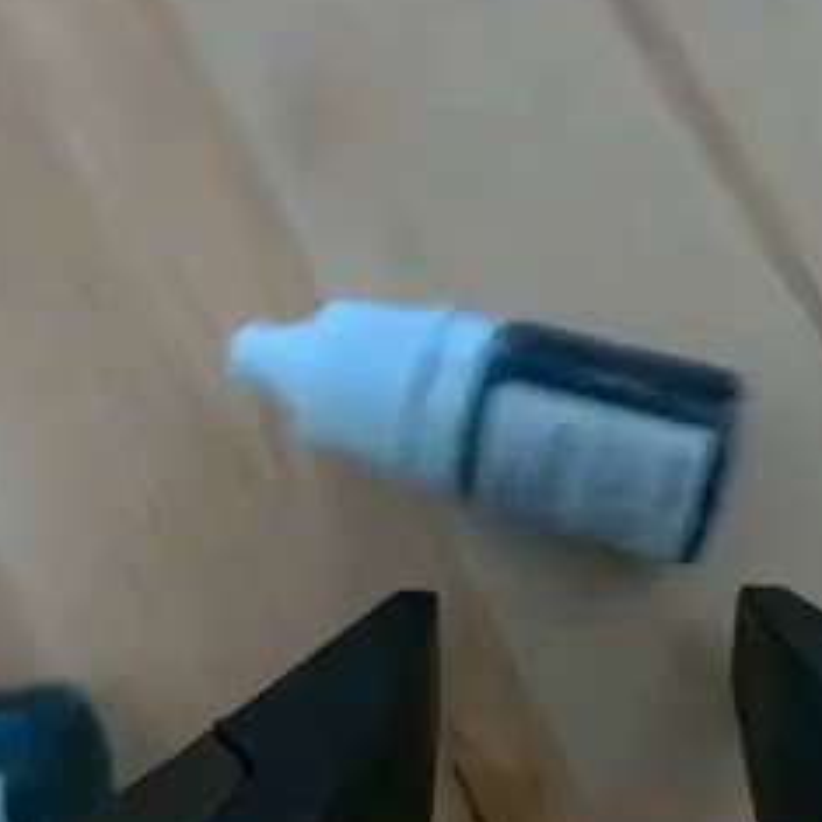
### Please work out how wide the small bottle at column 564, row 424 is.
0.017 meters

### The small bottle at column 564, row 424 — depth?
0.101 meters

